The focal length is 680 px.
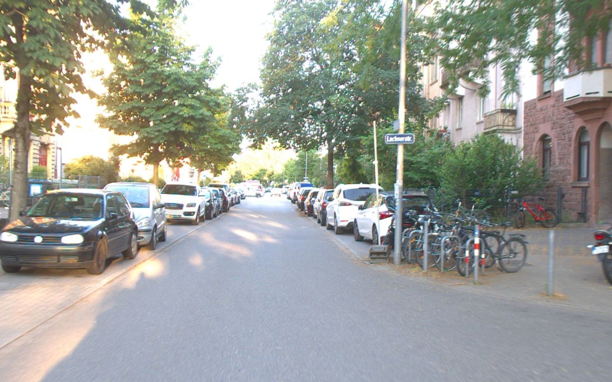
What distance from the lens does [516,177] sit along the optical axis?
27.8 m

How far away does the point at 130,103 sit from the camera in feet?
99.8

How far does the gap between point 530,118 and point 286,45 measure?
18.7m

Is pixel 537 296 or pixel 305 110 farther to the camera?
pixel 305 110

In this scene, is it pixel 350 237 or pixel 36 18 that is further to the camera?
pixel 350 237

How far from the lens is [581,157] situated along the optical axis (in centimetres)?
2681

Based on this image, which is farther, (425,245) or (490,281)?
(425,245)

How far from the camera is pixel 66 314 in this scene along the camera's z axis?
870cm

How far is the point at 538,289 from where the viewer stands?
36.8 ft

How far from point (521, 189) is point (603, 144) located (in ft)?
13.2

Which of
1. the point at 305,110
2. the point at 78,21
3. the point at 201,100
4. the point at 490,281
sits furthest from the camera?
the point at 305,110

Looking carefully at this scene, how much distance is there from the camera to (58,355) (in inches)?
261

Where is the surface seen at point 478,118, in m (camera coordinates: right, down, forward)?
(9.93, -3.99, 39.45)

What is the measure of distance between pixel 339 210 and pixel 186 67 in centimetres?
1304

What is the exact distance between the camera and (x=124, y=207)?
14.0 meters

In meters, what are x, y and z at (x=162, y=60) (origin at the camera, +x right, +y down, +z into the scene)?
(-6.56, -5.70, 31.26)

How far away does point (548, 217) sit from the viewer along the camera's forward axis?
25118 mm

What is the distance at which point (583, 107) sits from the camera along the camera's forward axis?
25007mm

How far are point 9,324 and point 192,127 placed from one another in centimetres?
2222

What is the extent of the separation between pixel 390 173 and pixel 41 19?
20.9m

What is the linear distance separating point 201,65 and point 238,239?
13.8 metres

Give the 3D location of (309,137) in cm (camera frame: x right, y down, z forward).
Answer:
(23, -306, 4077)

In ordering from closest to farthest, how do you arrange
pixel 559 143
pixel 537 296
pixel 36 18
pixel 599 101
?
pixel 537 296, pixel 36 18, pixel 599 101, pixel 559 143
